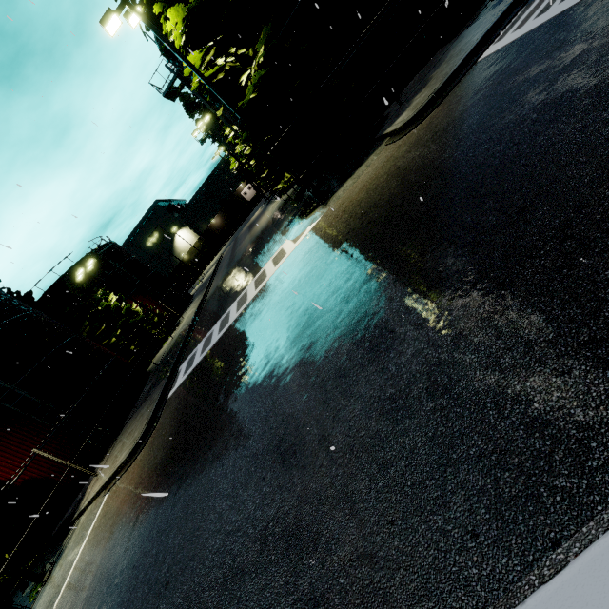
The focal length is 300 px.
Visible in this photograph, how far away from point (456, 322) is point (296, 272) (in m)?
7.31

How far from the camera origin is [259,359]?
8258 millimetres

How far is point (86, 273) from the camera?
33719 millimetres

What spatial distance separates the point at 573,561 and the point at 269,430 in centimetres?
443

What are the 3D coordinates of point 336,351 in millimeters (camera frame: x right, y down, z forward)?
(576, 851, 5500)

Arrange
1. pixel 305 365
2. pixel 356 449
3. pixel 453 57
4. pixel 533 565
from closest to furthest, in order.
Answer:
pixel 533 565
pixel 356 449
pixel 305 365
pixel 453 57

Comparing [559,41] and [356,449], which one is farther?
[559,41]

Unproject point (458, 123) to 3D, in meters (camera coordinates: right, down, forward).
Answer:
(3.86, -4.55, 7.64)

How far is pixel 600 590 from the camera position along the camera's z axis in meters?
1.75

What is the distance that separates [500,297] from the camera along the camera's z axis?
351cm

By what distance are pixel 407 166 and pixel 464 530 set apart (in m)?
8.45

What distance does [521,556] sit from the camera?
209 cm

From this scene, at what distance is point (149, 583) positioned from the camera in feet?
18.2

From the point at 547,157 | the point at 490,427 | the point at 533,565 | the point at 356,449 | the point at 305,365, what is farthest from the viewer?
the point at 305,365

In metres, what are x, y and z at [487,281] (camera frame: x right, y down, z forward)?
(2.28, -0.29, 3.80)

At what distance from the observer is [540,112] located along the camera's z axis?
514 centimetres

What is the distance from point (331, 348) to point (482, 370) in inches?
114

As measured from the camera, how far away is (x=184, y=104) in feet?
145

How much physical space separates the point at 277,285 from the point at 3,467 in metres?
16.8

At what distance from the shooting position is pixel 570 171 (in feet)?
12.6

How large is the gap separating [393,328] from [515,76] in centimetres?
670

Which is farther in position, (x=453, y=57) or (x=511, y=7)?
(x=453, y=57)

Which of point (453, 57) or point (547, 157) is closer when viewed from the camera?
point (547, 157)
